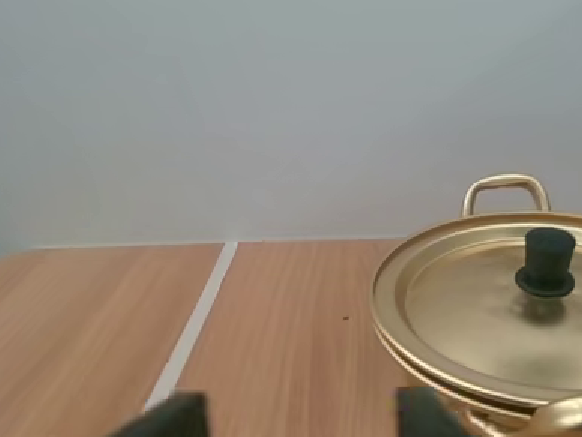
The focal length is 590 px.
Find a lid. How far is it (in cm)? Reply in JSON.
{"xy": [539, 307], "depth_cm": 27.0}
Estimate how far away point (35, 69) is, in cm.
43.9
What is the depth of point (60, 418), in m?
0.334
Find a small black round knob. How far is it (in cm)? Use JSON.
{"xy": [546, 277], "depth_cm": 27.4}
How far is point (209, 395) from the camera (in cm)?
34.5
